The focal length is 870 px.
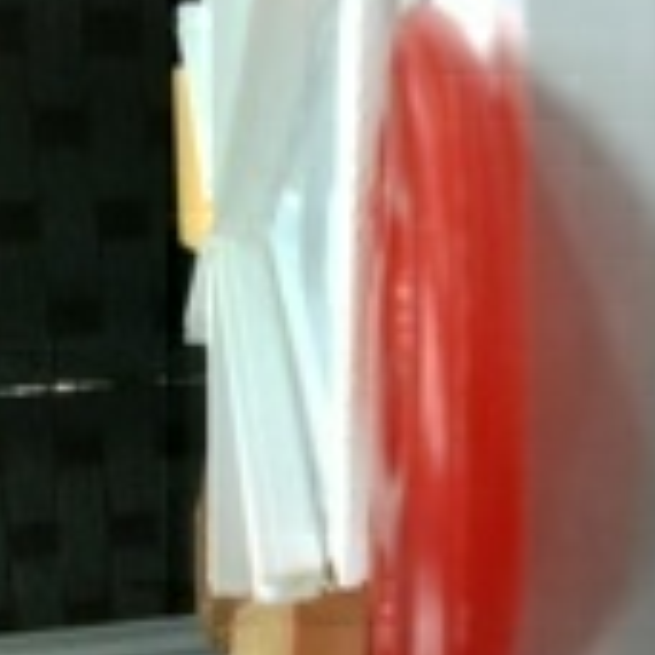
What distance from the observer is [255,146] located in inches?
5.81

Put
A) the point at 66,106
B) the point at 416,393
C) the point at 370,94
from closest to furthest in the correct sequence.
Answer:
the point at 416,393 < the point at 370,94 < the point at 66,106

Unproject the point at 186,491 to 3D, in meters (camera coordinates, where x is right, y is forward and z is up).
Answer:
(-0.112, 0.695, -0.131)

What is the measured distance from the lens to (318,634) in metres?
0.131

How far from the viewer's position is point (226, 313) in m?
0.163

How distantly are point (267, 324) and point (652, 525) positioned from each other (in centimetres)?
10.6

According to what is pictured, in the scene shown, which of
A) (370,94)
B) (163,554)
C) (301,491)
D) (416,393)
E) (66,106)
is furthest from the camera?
(163,554)

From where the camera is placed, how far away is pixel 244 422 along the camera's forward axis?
14.3cm

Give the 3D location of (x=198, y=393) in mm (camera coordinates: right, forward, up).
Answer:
(-99, 673, -51)

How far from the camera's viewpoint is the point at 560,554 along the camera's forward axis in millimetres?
64

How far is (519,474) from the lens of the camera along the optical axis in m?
0.047

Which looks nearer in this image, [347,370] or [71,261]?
[347,370]

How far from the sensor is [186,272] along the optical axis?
0.640 m

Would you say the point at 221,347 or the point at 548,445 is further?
the point at 221,347

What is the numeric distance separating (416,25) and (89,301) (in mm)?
598

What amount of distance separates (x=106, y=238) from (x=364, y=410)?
0.535 meters

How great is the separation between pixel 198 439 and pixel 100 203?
0.641 ft

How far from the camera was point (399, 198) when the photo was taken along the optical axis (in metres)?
0.059

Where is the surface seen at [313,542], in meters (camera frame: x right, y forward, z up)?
(-0.002, 0.127, -0.032)

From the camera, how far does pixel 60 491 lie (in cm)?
67.7

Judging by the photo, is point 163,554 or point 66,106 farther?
point 163,554

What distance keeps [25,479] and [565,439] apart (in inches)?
26.17
